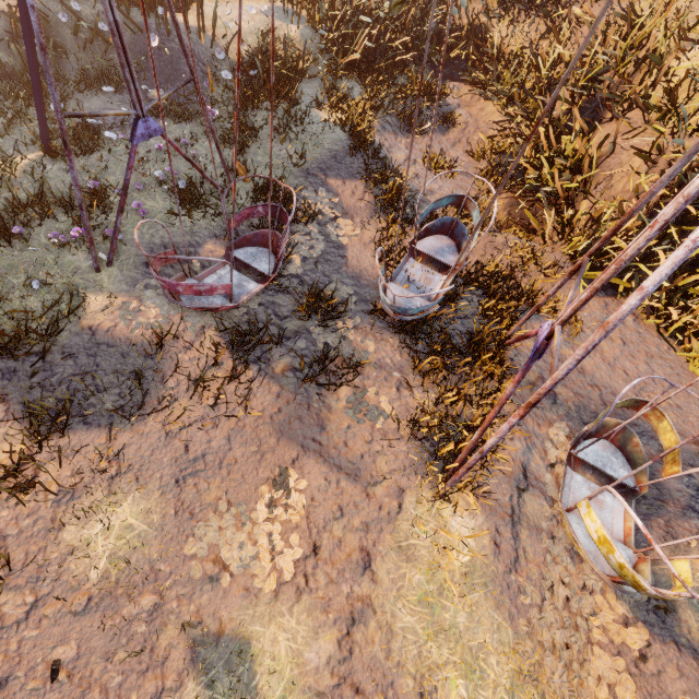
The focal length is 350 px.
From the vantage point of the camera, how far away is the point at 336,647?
3350 millimetres

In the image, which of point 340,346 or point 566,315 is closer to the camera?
point 566,315

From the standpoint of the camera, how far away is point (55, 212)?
6098 mm

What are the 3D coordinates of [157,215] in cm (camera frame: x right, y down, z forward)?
(-353, -246, 643)

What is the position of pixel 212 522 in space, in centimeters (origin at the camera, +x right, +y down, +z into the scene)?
(-156, 197, 398)

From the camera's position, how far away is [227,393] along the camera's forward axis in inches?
192

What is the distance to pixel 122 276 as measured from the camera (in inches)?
217

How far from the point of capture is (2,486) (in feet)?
12.1

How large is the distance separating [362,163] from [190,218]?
402 centimetres

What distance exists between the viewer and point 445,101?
11.0 metres

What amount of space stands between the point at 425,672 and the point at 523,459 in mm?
2721

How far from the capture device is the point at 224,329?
5.24 meters

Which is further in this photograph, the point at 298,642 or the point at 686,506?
the point at 686,506

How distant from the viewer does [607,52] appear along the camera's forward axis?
8.13 meters

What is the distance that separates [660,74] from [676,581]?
924 centimetres

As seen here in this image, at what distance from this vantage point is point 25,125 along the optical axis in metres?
6.95

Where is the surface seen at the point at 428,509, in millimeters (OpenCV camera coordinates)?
(954, 1928, 4211)

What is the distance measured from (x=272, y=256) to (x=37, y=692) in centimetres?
561

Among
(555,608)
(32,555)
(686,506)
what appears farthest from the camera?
(686,506)

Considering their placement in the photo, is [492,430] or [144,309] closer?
[492,430]

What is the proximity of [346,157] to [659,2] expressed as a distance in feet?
29.4

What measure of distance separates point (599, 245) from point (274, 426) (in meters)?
4.42

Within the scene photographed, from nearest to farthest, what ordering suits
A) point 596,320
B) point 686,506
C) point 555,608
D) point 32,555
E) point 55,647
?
point 55,647 < point 32,555 < point 555,608 < point 686,506 < point 596,320
